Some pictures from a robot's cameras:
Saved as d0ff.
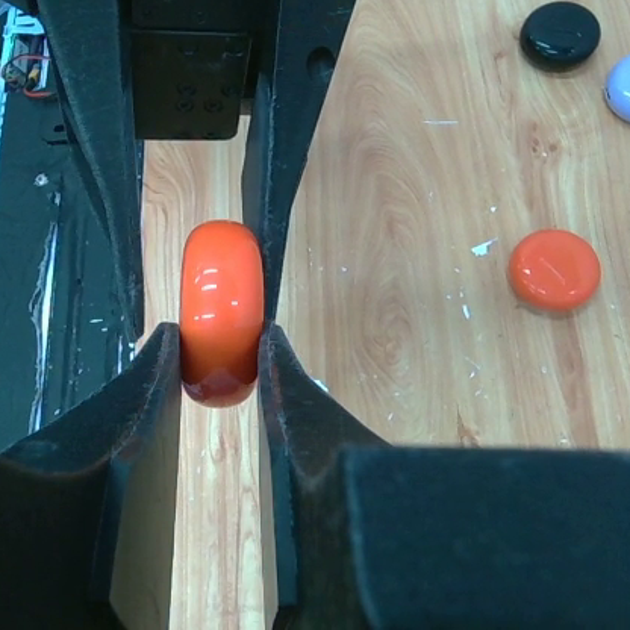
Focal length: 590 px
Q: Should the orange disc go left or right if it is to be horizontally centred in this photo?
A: right
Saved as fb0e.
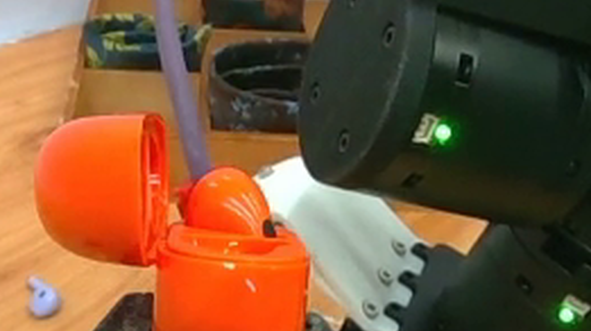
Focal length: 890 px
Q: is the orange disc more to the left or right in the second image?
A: left
